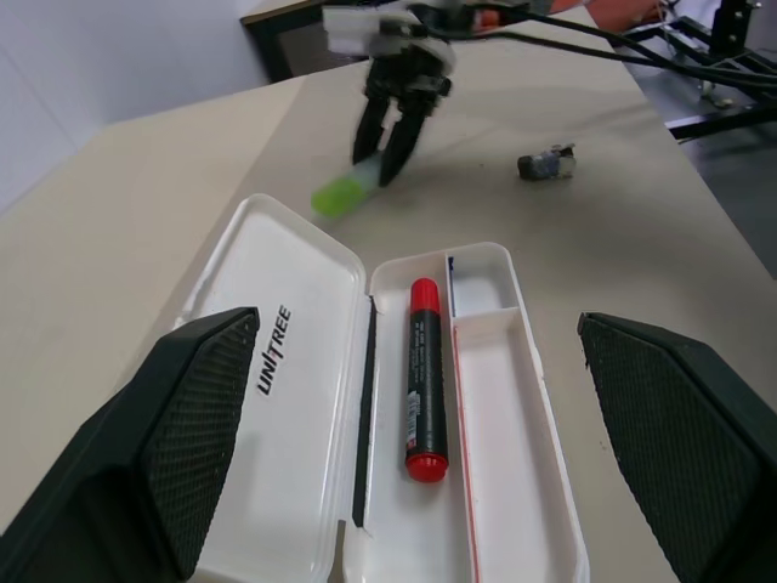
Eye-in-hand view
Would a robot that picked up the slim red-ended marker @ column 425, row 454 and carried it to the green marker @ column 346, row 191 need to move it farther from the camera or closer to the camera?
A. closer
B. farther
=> B. farther
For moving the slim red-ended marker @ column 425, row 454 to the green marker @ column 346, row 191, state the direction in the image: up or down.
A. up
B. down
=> A. up
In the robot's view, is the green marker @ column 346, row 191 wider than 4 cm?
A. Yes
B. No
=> B. No
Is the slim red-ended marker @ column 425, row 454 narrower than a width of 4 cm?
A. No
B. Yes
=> B. Yes
